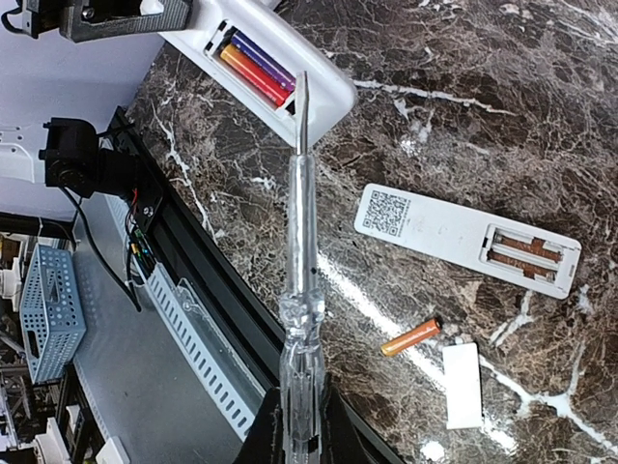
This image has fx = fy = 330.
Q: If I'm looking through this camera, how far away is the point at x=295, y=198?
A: ~84 mm
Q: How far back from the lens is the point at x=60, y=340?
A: ~487 mm
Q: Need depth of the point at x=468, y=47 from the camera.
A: ~205 mm
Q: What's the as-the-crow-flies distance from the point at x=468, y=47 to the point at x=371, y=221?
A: ~159 mm
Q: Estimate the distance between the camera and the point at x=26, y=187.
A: ~496 mm
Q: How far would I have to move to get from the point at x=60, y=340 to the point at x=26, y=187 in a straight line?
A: ~307 mm
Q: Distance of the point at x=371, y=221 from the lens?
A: ~219 mm
